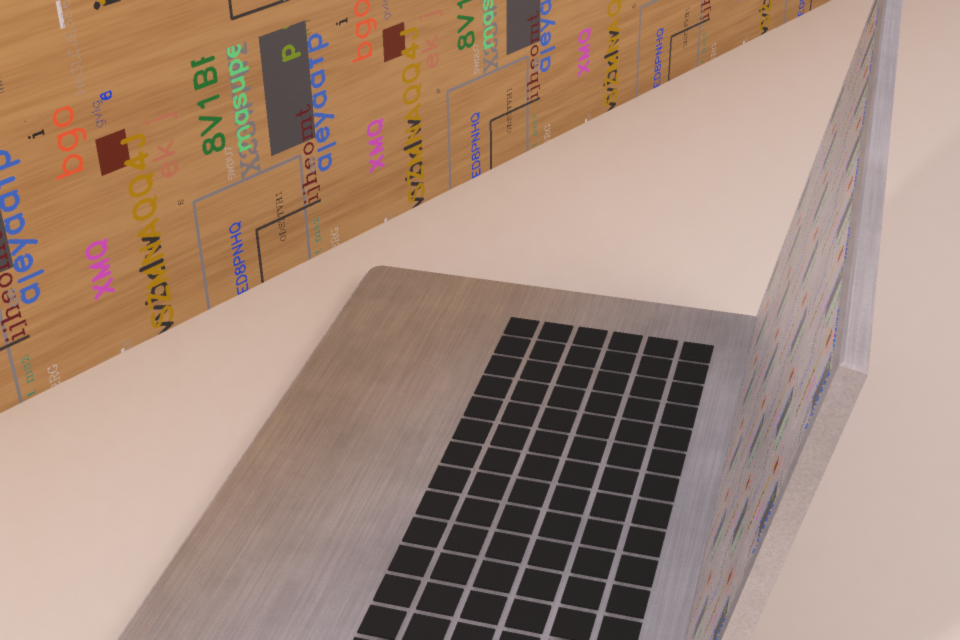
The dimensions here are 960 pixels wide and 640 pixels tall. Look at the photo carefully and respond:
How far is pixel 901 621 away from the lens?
0.588 m

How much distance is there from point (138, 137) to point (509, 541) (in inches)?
11.38

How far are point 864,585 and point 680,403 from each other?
0.445 ft

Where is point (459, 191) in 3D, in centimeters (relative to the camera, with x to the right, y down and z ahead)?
(-1.3, -8.4, 91.8)

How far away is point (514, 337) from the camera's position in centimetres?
74.9

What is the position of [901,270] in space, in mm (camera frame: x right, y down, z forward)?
(249, -29, 826)

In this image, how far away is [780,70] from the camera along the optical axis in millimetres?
1077

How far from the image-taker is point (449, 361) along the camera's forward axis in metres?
0.733

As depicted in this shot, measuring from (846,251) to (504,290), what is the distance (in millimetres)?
366

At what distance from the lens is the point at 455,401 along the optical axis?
0.703m

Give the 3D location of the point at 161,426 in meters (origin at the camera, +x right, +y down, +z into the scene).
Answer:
(-0.161, 0.054, 0.709)

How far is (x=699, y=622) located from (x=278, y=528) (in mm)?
201

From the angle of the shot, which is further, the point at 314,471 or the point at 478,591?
the point at 314,471

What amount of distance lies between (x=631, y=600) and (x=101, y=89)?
358mm

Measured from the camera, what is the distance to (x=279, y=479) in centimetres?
65.3

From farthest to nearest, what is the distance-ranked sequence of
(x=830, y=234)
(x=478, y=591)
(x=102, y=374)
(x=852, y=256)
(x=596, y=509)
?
1. (x=102, y=374)
2. (x=596, y=509)
3. (x=478, y=591)
4. (x=830, y=234)
5. (x=852, y=256)

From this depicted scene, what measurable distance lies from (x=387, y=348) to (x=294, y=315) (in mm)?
78

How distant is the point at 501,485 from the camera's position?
64.6cm

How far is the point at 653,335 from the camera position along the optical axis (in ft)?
2.461

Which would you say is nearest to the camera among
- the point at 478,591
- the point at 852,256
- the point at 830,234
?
the point at 852,256

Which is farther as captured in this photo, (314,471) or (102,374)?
(102,374)

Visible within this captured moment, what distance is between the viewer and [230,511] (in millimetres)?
635
